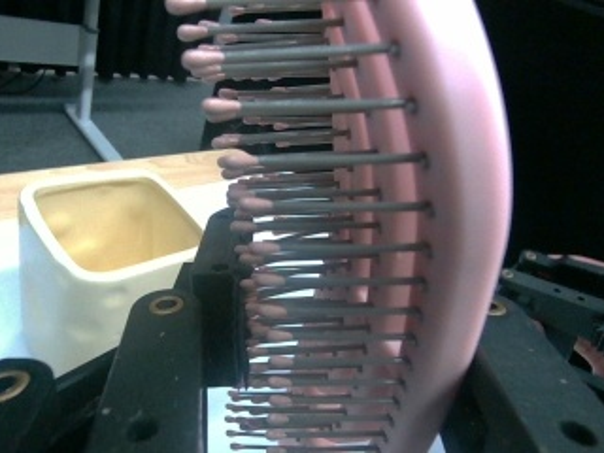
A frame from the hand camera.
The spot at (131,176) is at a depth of 24 cm.
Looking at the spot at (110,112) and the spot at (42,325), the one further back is the spot at (110,112).
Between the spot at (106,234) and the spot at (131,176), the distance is 4 cm.
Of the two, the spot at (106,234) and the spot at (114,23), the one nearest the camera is the spot at (106,234).
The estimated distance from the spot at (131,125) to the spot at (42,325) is 179 cm.
